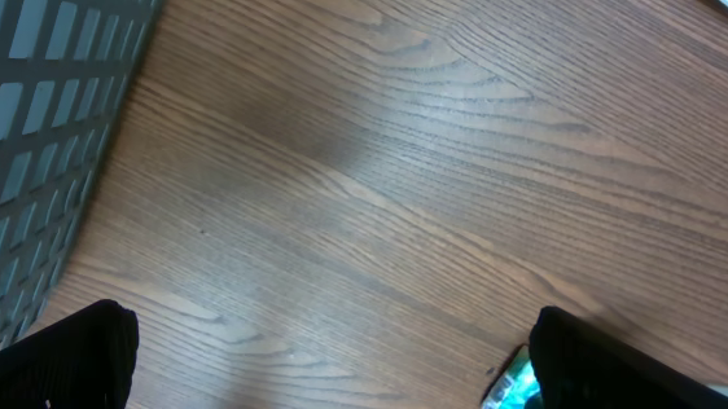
Should the TCP slide left or right to align with the grey plastic basket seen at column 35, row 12? -> Left
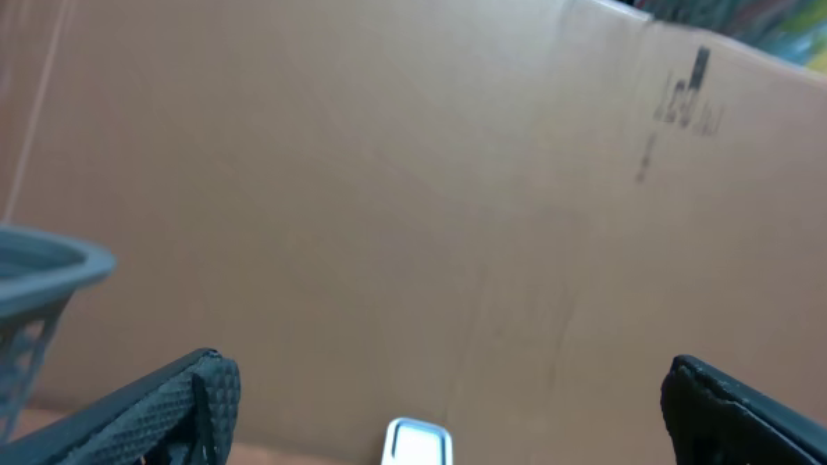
Should the TCP slide left or right to align with the grey plastic basket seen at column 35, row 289? -> Left
